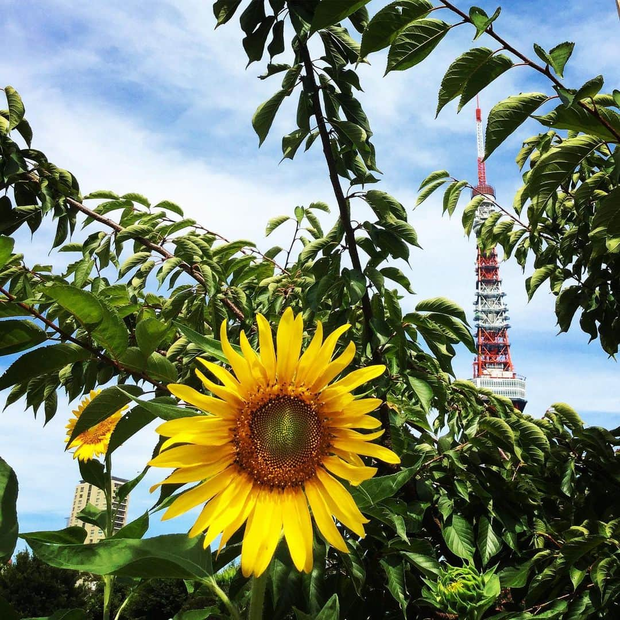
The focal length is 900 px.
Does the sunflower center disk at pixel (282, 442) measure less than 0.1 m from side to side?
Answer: Yes.
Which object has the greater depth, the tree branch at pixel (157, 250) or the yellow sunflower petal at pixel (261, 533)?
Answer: The tree branch.
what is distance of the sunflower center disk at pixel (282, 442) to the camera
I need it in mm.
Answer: 745 mm.
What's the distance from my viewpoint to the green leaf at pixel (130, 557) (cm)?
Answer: 65 cm.
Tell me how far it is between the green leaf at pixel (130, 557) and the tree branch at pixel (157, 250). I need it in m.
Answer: 0.87 m.
